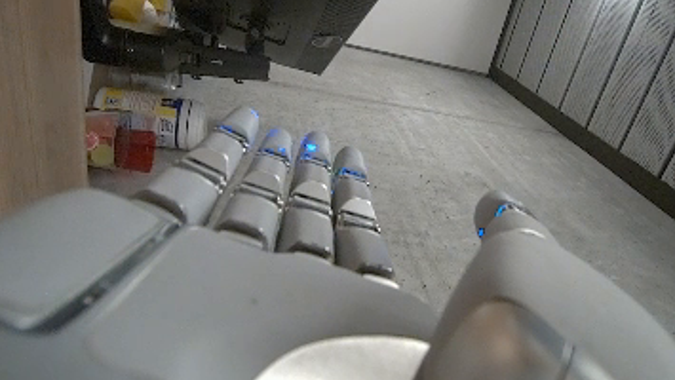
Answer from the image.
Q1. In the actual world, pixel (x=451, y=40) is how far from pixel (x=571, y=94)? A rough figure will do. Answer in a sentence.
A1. The distance of pixel (x=451, y=40) from pixel (x=571, y=94) is about 0.9 meters.

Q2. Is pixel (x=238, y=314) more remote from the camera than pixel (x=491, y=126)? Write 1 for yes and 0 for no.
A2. 0

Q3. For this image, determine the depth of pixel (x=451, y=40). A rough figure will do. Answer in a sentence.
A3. Pixel (x=451, y=40) sits 2.6 meters from the camera.

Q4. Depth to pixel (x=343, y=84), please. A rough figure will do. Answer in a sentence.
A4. The camera sees pixel (x=343, y=84) at a depth of 1.8 meters.

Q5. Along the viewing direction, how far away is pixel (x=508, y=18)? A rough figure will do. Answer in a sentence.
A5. The scene depth at pixel (x=508, y=18) is 2.5 meters.

